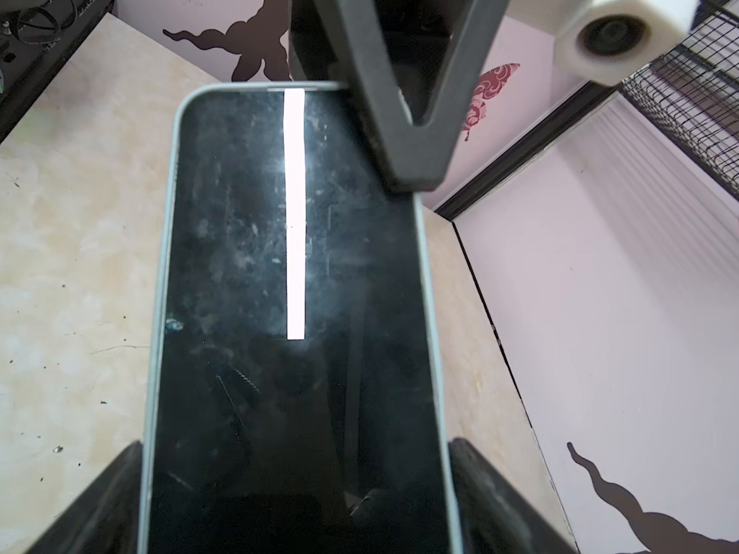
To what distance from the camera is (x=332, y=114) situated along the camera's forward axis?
3.74 inches

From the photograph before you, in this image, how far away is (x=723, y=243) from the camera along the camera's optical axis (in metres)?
0.557

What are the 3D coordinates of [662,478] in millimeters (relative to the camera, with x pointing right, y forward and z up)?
(340, 535, -223)

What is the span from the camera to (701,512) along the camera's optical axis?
50.8cm

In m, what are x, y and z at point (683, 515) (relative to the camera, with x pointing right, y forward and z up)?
(0.346, 0.515, -0.251)

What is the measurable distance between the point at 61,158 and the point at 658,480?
0.741 metres

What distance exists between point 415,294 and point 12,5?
32.6 centimetres

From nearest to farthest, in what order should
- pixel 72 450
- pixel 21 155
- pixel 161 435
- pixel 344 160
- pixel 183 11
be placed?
pixel 161 435, pixel 344 160, pixel 72 450, pixel 21 155, pixel 183 11

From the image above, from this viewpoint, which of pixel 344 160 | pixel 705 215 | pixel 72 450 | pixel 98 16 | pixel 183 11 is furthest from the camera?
pixel 705 215

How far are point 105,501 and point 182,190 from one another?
0.066m

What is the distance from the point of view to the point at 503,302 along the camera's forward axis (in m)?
0.738

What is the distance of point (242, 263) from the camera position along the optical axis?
8.5cm

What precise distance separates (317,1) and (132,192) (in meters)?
0.311

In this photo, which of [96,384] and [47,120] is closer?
[96,384]

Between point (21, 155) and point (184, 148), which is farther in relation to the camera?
point (21, 155)

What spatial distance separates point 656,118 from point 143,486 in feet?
2.535

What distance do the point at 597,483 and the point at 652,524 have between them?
58 millimetres

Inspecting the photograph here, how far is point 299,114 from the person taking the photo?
0.314 feet

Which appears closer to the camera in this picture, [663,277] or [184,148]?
[184,148]

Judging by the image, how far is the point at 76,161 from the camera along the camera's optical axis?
29.1 cm

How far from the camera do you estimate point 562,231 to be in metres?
0.706

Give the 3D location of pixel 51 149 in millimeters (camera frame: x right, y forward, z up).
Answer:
(-285, 279, 106)

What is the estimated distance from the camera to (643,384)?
0.572 metres
